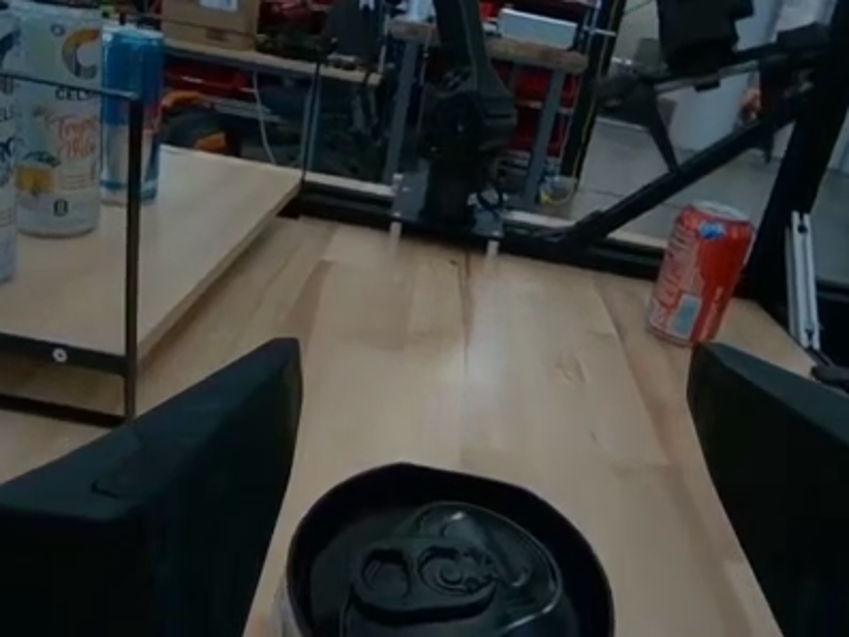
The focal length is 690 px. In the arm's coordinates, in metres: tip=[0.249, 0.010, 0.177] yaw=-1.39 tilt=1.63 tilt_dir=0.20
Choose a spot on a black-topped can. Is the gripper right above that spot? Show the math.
Black-topped can: at (426, 556)
Spot straight below the gripper: (470, 552)
Error right in the picture ≈ -0.008 m
Error up in the picture ≈ -0.003 m
Picture right, in the arm's axes = (cos(yaw), sin(yaw)) = (cos(-1.39), sin(-1.39)) = (0.180, -0.984)
Picture up, in the arm's axes = (-sin(yaw), cos(yaw)) = (0.984, 0.180)
Move = error right * picture right + error up * picture up = -0.008 * (0.180, -0.984) + (-0.003) * (0.984, 0.180) = (-0.004, 0.007) m
New position = tip + move = (0.249, 0.010) + (-0.004, 0.007) = (0.245, 0.017) m
Distance to move = sqrt((-0.004)^2 + 0.007^2) = 0.008 m
Lined up (within 0.02 m)? 0.008 < 0.02, so yes
